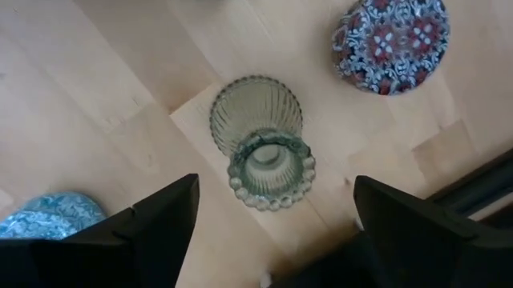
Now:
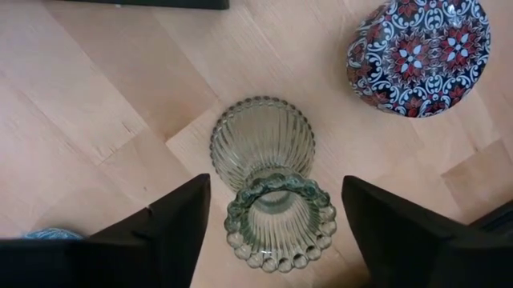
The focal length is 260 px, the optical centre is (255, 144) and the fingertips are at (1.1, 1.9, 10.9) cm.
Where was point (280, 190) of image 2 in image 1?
[272, 144]
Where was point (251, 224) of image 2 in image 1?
[248, 172]
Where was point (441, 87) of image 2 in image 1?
[408, 69]
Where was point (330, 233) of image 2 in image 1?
[311, 178]
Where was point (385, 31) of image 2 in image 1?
[362, 20]
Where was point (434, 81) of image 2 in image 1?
[403, 64]
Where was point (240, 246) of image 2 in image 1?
[240, 188]
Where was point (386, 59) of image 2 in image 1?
[363, 44]
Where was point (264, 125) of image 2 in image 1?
[258, 99]
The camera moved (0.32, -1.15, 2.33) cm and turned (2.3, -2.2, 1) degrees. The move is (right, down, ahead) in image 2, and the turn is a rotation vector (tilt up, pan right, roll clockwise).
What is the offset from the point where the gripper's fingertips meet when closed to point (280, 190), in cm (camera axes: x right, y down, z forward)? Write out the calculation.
In image 1: (272, 144)
Lens distortion: small
Corrected for the turn = (272, 144) rotated by (-2.3, 2.2, -1) degrees = (282, 154)
Parallax in y = 154 - 190 = -36 px
Pixels from centre = 154 - 144 = 10 px
Depth = (focal length * move down - pixels from centre * move ahead) / parallax = (260 * (-1.15) - 10 * 2.33) / (-36) = (-299 - 23.3) / (-36) = -322.3 / (-36) = 9.0 cm
Right of the camera = (x - centre x) * depth / focal length = (280 - 255) * 9.0 / 260 = 0.9 cm
Down from the camera = (y - centre y) * depth / focal length = (190 - 144) * 9.0 / 260 = 1.6 cm
Offset = (right, down, depth) - fingertips = (0.9, 1.6, 9.0) - (1.1, 1.9, 10.9) = (-0.2, -0.3, -1.9) cm
If I closed now, would that point be between the fingertips? yes
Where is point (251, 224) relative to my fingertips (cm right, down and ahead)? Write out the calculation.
In image 1: (248, 172)
Lens distortion: small
Corrected for the turn = (248, 172) rotated by (-2.3, 2.2, -1) degrees = (259, 183)
Parallax in y = 183 - 224 = -41 px
Pixels from centre = 183 - 144 = 39 px
Depth = (focal length * move down - pixels from centre * move ahead) / parallax = (260 * (-1.15) - 39 * 2.33) / (-41) = (-299 - 90.87) / (-41) = -389.87 / (-41) = 9.5 cm
Right of the camera = (x - centre x) * depth / focal length = (251 - 255) * 9.5 / 260 = -0.1 cm
Down from the camera = (y - centre y) * depth / focal length = (224 - 144) * 9.5 / 260 = 2.9 cm
Offset = (right, down, depth) - fingertips = (-0.1, 2.9, 9.5) - (1.1, 1.9, 10.9) = (-1.2, 1.0, -1.4) cm
If I closed now, would that point be between the fingertips? yes
